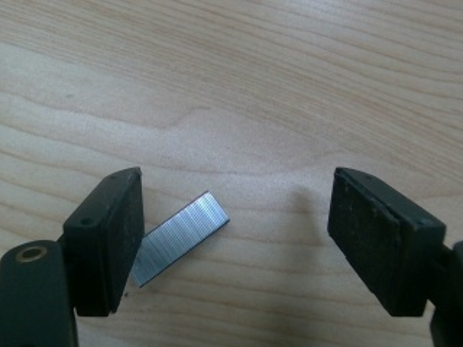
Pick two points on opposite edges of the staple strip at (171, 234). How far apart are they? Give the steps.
Actual size ≈ 1.2 cm
Edge pixels: (162, 223), (185, 253)
Size in pixels = √((185 - 162)² + (253 - 223)²) = 38 px
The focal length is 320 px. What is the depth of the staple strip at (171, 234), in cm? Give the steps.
Depth = focal length · actual size / size in pixels = 320 · 1.2 / 38 = 10.1 cm
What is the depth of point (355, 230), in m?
0.081
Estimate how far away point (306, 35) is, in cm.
12.9
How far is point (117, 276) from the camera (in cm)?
7.0
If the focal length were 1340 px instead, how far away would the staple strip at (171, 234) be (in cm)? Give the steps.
Depth = focal length · actual size / size in pixels = 1340 · 1.2 / 38 = 42.3 cm
